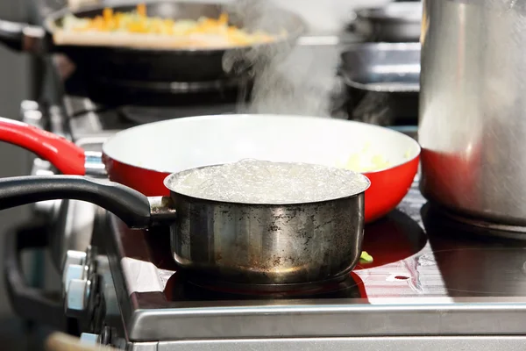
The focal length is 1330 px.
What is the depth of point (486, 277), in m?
1.065
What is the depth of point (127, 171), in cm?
115.8
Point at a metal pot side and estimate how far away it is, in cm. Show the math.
Pixel: (267, 239)
Edges: (171, 239), (360, 239)
Apparent size = 360 - 171 = 189 px
Actual size: about 14.4 cm
Distance = focal length * actual size / apparent size = 1330 * 14.4 / 189 = 101.3 cm
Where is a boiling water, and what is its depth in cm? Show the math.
Pixel: (268, 182)
Edges: (168, 182), (368, 182)
Apparent size = 368 - 168 = 200 px
Actual size: about 16.0 cm
Distance = focal length * actual size / apparent size = 1330 * 16.0 / 200 = 106.4 cm
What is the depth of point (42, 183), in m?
1.008
